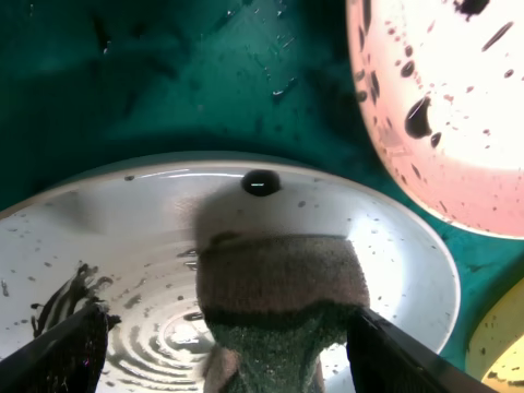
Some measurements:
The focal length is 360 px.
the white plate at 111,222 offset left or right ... 3.2 cm left
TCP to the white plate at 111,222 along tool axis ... 1.6 cm
